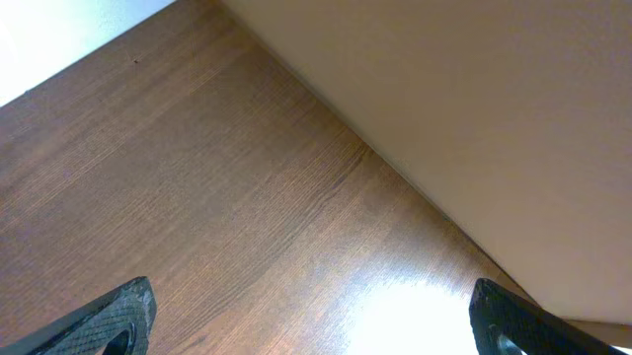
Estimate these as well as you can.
> the surface at [590, 265] or the surface at [229, 81] nearer to camera
Tell me briefly.
The surface at [590, 265] sits closer.
> Which is closer: the surface at [242, 109], the surface at [128, 246]? Tell me briefly.
I'd say the surface at [128, 246].
> In this image, which is closer: the surface at [629, 216] or the surface at [392, 269]? Tell me briefly.
The surface at [629, 216], it seems.
> how far between the surface at [229, 81] and the surface at [242, 109]
Report lengths in metres. A rough figure will do. Tell me briefly.
approx 0.06 metres
> distance camera the surface at [45, 26]
Report lengths in metres. A rough figure will do. Tell me briefly.
That's 0.40 metres.
> The surface at [590, 265] is how far from the surface at [392, 269] (metres)? A rough figure will do. Tell me briefly.
I get 0.24 metres.
> Give me the direct distance from the surface at [128, 246] to the surface at [45, 26]. Report lengths in metres. A rough figure will do. Tell me briefly.
Around 0.30 metres.
